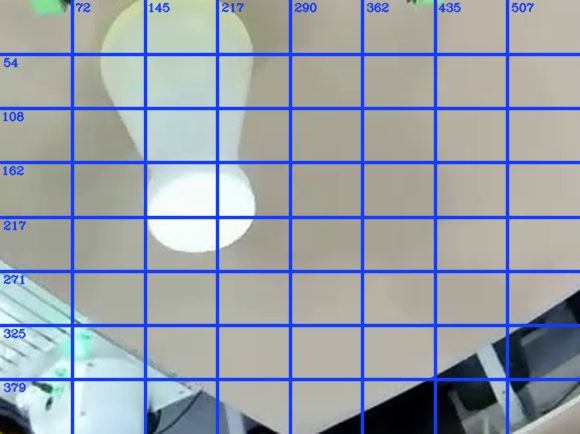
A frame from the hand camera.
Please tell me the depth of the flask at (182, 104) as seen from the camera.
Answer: Depth: 0.297 m.
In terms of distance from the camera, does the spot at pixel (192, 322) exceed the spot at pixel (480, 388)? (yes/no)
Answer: no
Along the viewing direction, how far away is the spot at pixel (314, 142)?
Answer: That's 0.484 m.
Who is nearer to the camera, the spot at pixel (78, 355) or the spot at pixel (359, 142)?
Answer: Looks like the spot at pixel (359, 142).
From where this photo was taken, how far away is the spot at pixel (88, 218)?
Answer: It's 0.486 m away.
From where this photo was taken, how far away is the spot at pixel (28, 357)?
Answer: I'd estimate 0.814 m.
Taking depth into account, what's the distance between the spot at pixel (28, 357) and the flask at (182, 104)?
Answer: ~0.669 m
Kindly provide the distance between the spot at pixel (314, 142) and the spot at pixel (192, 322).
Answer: Looks like 0.244 m.
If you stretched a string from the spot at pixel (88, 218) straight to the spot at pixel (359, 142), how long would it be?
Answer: approx 0.237 m
